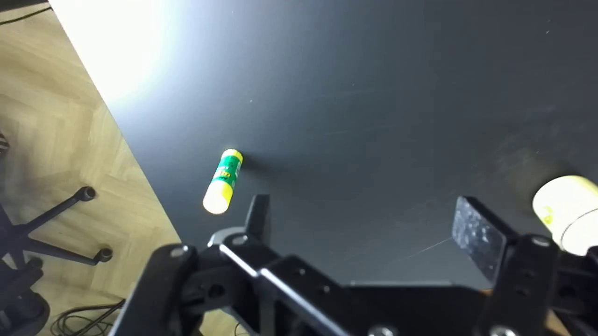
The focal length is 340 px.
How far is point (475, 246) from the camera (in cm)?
14.3
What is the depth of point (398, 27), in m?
0.413
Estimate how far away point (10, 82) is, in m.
1.229
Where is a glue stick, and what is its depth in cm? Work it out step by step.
Position in the image: (218, 194)
Opposite edges: (212, 177), (234, 185)
Size in pixels = √((234 − 212)² + (185 − 177)²) = 23 px
Real size ≈ 3.1 cm
Depth = focal length × real size ÷ size in pixels = 340 × 3.1 ÷ 23 = 45.8 cm
